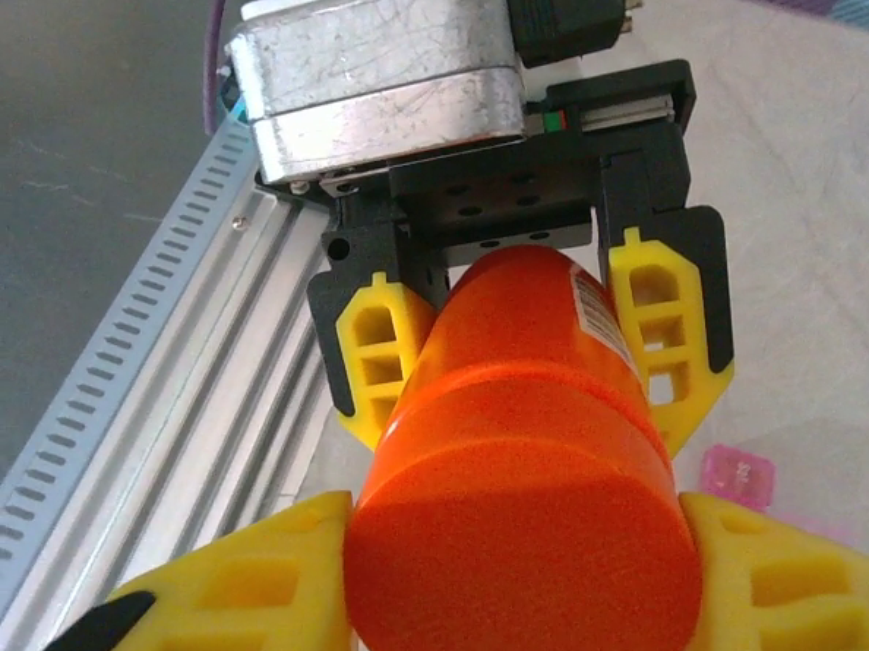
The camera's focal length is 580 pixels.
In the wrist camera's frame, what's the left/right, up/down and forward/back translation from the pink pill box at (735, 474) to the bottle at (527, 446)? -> 155 millimeters left, 79 millimeters up and 272 millimeters back.
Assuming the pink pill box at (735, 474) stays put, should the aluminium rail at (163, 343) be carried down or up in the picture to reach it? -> Down.
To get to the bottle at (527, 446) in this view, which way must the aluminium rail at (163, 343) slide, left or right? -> Right.
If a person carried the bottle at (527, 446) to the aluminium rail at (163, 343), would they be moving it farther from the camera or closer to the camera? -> Farther.
